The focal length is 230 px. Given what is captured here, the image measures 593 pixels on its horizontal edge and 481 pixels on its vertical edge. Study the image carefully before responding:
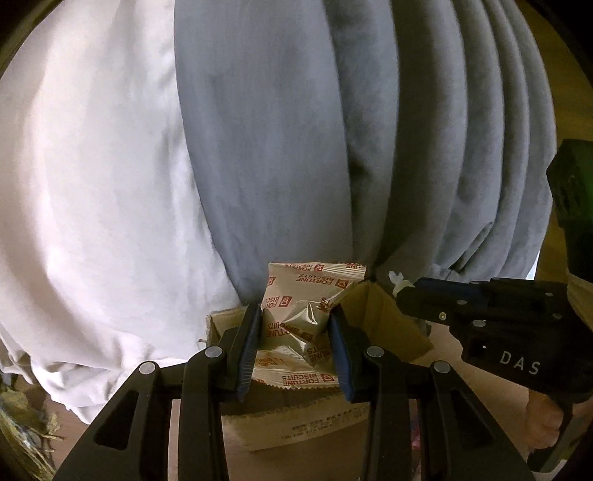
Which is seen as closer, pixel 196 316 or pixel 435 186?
pixel 435 186

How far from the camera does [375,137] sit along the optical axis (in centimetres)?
19.9

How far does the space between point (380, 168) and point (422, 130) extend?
0.07m

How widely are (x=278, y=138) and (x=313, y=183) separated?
5.3 cm

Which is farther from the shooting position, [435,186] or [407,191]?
[407,191]

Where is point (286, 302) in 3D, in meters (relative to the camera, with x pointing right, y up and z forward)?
(-0.003, -0.024, 0.104)

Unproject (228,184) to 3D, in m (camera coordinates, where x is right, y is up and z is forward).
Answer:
(-0.071, 0.071, 0.230)

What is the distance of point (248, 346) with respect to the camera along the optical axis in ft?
0.28

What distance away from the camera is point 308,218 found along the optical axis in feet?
0.75

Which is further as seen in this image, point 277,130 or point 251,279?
point 251,279

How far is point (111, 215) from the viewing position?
0.466 feet

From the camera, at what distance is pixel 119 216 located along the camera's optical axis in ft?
0.49

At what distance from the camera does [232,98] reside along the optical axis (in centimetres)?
17.9

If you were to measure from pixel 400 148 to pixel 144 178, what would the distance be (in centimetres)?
27.1

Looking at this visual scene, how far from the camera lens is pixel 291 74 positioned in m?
0.15

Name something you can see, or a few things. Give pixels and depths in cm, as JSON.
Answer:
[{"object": "open cardboard box", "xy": [385, 318], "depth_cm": 29.0}]

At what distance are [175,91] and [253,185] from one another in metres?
0.14

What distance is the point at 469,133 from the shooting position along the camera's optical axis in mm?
238
